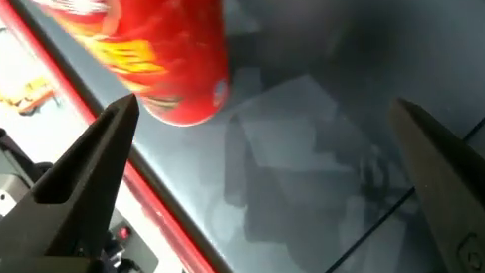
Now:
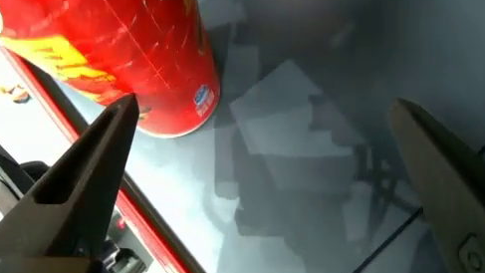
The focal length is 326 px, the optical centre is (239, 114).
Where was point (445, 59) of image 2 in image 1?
[430, 57]
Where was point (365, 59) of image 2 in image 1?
[359, 57]
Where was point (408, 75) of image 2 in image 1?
[398, 71]
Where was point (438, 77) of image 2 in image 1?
[425, 73]
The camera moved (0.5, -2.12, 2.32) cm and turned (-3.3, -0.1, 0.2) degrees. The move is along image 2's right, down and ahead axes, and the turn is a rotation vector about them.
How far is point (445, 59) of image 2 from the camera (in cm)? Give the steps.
Same point in image 1: (430, 57)
Lens distortion: small
Corrected for the turn = (430, 57) rotated by (3.3, 0.1, -0.2) degrees = (433, 37)
Shift in y = 37 − 59 = -22 px
Pixels from centre = 37 − 114 = -77 px
Depth = (focal length × move down − pixels from centre × move ahead) ÷ shift = (326 × (-2.12) − (-77) × 2.32) ÷ (-22) = (-691.12 − (-178.64)) ÷ (-22) = -512.48 ÷ (-22) = 23.3 cm
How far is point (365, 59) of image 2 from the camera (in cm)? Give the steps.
Same point in image 1: (359, 57)
Lens distortion: small
Corrected for the turn = (359, 57) rotated by (3.3, 0.1, -0.2) degrees = (361, 37)
Shift in y = 37 − 59 = -22 px
Pixels from centre = 37 − 114 = -77 px
Depth = (focal length × move down − pixels from centre × move ahead) ÷ shift = (326 × (-2.12) − (-77) × 2.32) ÷ (-22) = (-691.12 − (-178.64)) ÷ (-22) = -512.48 ÷ (-22) = 23.3 cm
